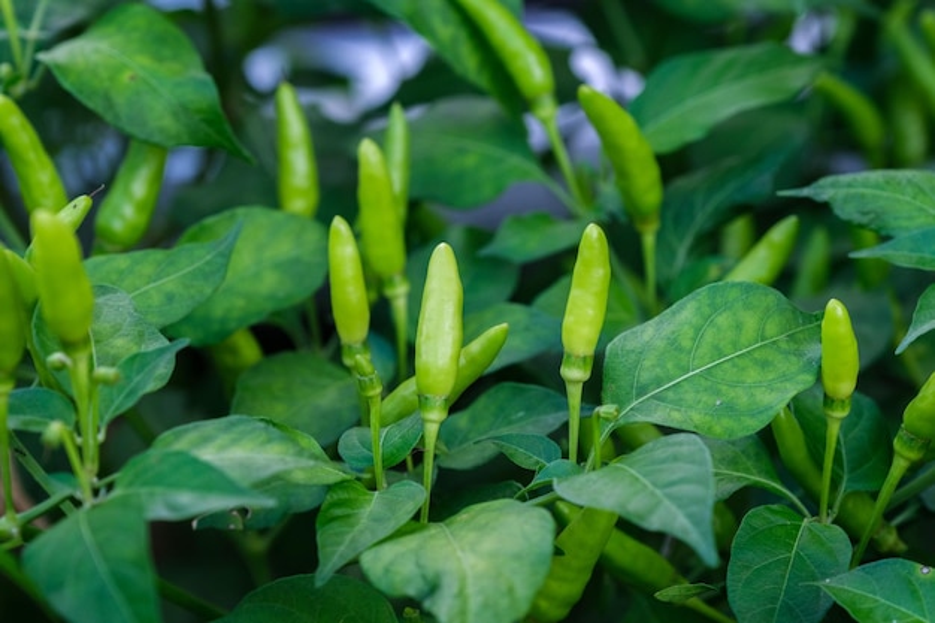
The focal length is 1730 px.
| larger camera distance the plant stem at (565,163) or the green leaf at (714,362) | plant stem |
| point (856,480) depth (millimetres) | 397 |
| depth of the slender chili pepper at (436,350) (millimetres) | 360 |
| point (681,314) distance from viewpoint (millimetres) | 372 |
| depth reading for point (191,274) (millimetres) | 402 |
